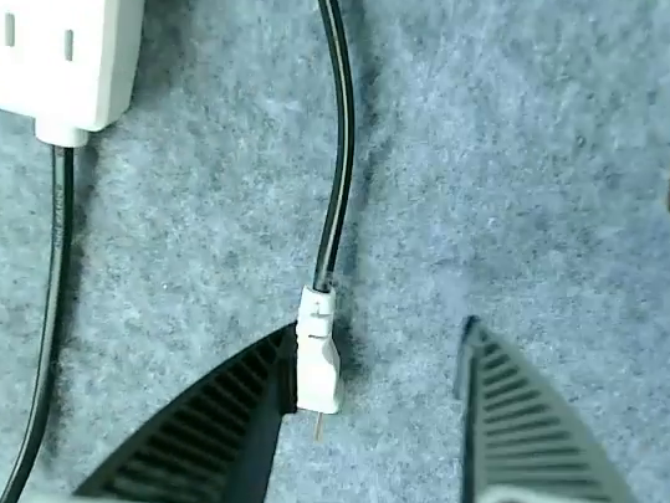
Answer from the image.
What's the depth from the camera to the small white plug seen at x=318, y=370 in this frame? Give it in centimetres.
16.0 centimetres.
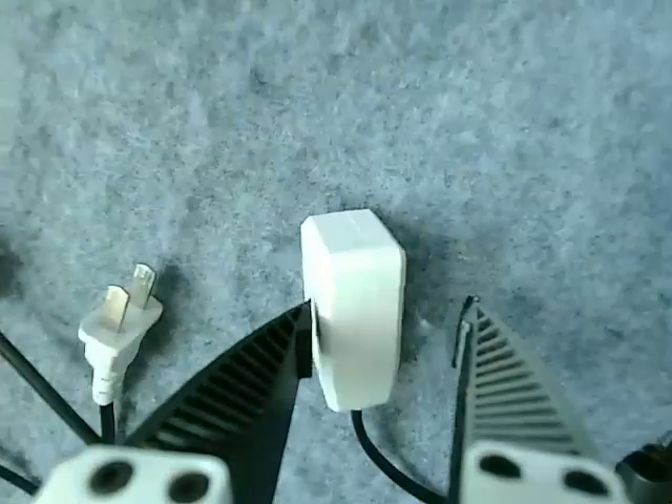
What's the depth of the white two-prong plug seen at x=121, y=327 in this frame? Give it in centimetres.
13.8 centimetres.
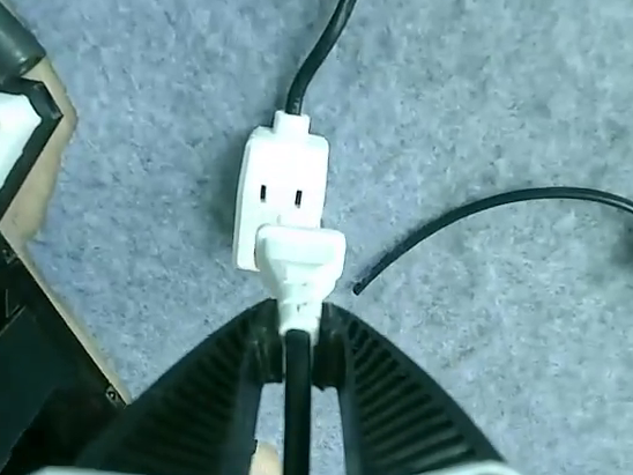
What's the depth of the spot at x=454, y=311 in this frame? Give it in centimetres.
21.7 centimetres.
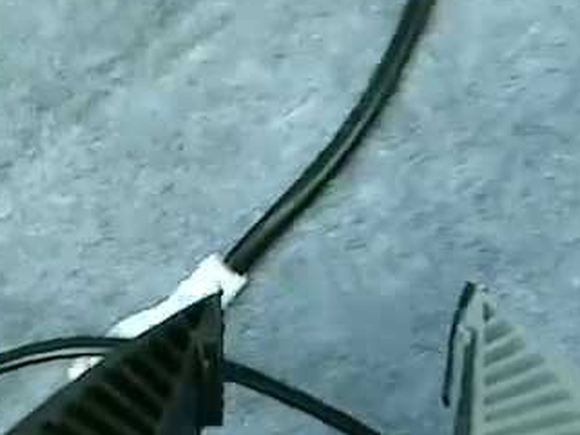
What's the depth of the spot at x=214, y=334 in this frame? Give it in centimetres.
12.2 centimetres.
